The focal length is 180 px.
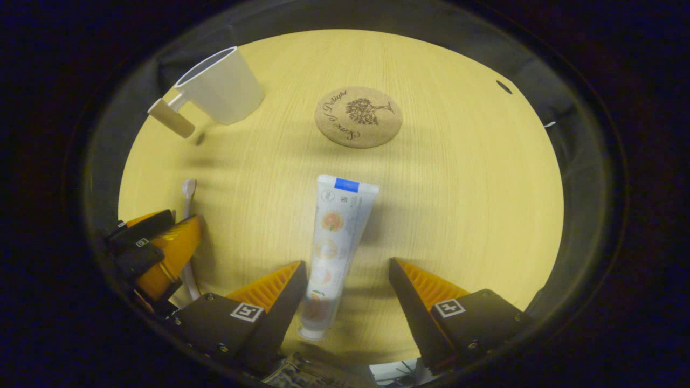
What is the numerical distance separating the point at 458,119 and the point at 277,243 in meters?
0.245

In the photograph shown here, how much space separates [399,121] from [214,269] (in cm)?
26.3

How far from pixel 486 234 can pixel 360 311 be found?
15.7 centimetres

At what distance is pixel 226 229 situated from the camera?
140 millimetres

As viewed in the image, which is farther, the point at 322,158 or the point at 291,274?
the point at 322,158

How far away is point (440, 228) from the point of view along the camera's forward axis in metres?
0.138

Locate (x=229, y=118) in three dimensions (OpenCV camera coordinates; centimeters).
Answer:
(-12.8, -10.0, 13.8)

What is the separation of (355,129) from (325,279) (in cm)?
14.2

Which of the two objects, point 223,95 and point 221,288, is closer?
point 223,95

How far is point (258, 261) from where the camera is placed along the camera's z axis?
0.137m

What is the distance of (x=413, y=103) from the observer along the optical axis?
154 millimetres

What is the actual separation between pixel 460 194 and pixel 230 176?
0.229 metres

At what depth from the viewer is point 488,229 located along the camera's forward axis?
0.137 metres

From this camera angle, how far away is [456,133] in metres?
0.150

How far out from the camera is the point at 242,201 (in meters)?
0.143

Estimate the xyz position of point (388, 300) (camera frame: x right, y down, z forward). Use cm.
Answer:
(3.9, 10.8, 13.1)

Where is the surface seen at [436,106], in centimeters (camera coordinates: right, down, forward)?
(10.4, -12.1, 15.4)

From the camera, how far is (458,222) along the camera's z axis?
0.138m

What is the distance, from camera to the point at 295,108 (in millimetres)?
154

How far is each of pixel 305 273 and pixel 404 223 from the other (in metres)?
0.098

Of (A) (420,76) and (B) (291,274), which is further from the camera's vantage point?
(A) (420,76)
